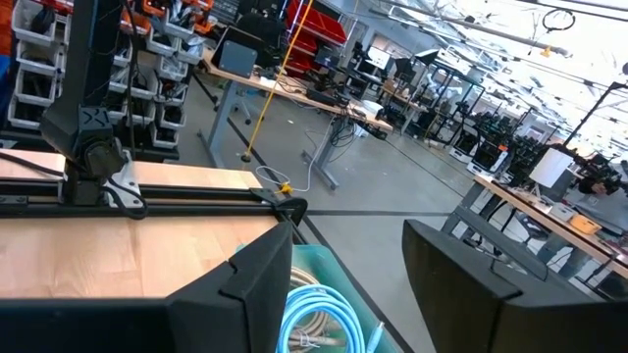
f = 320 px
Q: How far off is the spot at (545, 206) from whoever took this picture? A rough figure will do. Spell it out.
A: two hundred twenty-eight centimetres
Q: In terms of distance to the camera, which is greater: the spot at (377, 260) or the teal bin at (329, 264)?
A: the spot at (377, 260)
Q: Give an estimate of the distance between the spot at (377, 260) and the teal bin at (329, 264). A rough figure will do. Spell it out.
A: one hundred ninety-three centimetres
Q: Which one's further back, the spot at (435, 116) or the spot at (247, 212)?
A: the spot at (435, 116)
